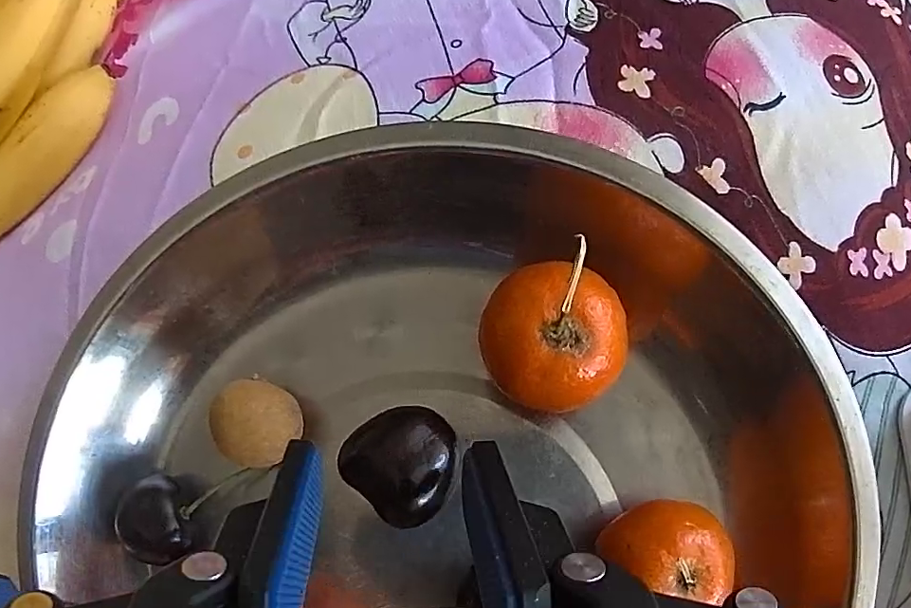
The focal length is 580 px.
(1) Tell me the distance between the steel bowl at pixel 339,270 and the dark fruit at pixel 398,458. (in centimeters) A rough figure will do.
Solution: 7 centimeters
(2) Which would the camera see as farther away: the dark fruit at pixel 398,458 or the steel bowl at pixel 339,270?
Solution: the steel bowl
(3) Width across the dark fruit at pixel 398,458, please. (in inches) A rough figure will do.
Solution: 1 inch
